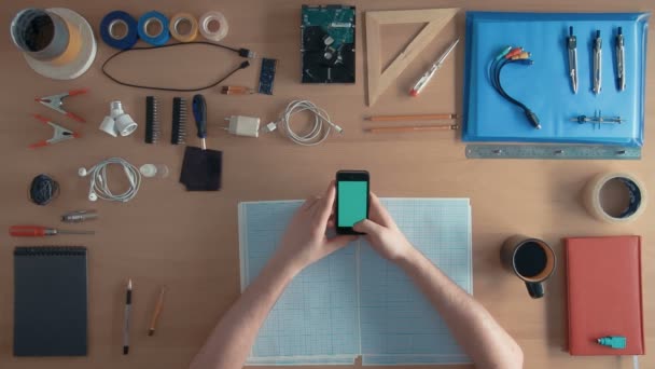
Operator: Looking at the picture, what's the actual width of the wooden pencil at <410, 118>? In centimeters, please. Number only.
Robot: 0.8
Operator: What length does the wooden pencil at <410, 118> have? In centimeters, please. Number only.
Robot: 16.6
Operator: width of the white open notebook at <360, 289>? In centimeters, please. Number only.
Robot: 42.0
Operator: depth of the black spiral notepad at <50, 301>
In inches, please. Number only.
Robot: 42.3
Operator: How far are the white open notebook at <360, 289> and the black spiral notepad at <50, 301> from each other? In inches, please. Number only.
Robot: 22.4
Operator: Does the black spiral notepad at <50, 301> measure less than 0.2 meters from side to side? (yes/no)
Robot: Yes.
